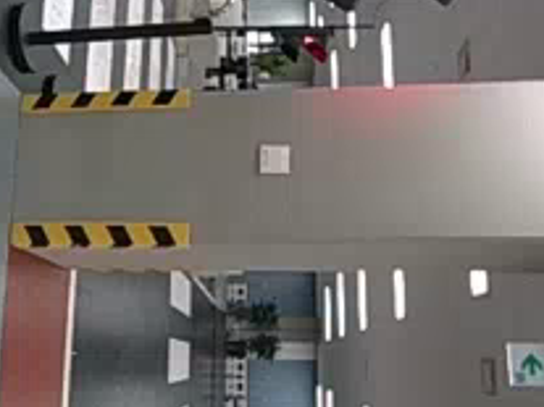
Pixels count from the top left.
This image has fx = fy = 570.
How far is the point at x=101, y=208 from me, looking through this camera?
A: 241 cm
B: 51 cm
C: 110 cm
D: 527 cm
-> A
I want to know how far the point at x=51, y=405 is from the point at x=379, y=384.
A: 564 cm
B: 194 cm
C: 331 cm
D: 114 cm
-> A
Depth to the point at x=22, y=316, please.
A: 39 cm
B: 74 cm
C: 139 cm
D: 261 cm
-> D
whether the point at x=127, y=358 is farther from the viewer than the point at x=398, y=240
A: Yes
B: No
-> A
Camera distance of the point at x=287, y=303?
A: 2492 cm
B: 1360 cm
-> B
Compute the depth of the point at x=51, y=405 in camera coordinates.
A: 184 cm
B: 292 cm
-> B
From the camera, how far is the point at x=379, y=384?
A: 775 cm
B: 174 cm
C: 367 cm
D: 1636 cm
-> A
